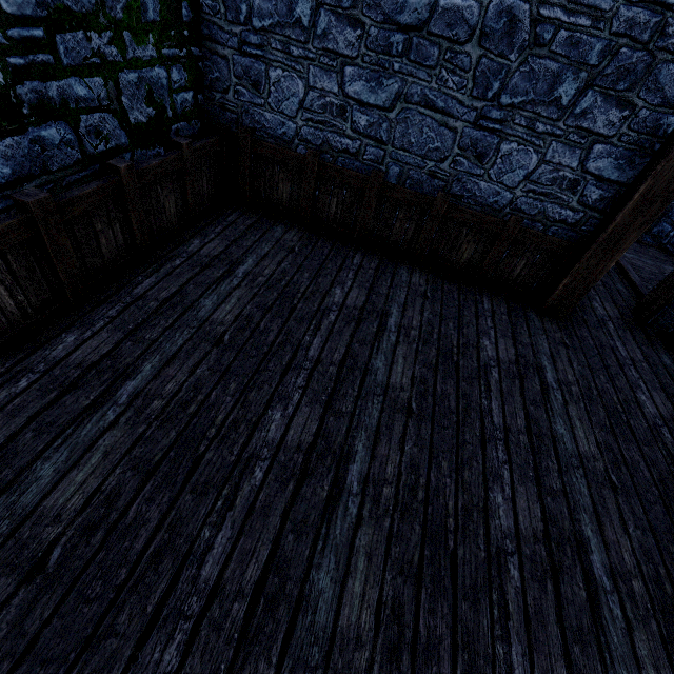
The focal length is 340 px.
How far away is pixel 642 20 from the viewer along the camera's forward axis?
10.3ft

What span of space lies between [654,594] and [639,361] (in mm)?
3238

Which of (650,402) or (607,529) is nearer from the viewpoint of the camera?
(607,529)

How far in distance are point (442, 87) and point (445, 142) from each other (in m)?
0.57

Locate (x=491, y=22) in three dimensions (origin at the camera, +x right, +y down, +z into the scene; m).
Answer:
(1.57, -3.19, 3.42)

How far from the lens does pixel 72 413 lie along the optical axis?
102 inches

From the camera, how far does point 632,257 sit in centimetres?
730

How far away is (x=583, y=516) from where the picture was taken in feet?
9.43

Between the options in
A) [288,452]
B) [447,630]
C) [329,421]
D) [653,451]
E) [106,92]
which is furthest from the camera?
[653,451]

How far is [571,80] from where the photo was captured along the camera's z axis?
11.6 feet

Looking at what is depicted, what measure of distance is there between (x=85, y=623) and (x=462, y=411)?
317cm

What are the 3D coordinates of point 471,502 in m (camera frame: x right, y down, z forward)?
(1.10, 1.35, 2.75)

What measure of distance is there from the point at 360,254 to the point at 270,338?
2309 mm

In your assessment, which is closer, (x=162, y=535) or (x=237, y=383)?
(x=162, y=535)

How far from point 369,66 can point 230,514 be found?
188 inches

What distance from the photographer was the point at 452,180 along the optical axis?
14.6ft

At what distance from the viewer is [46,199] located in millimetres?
2666

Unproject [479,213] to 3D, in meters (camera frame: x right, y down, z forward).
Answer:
(1.93, -1.68, 4.57)

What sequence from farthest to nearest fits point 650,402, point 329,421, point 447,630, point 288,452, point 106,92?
point 650,402
point 106,92
point 329,421
point 288,452
point 447,630

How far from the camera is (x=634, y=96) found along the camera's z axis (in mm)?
3482

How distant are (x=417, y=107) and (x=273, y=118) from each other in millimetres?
1901

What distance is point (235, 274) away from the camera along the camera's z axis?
418 centimetres

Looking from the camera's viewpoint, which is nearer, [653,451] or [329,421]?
[329,421]
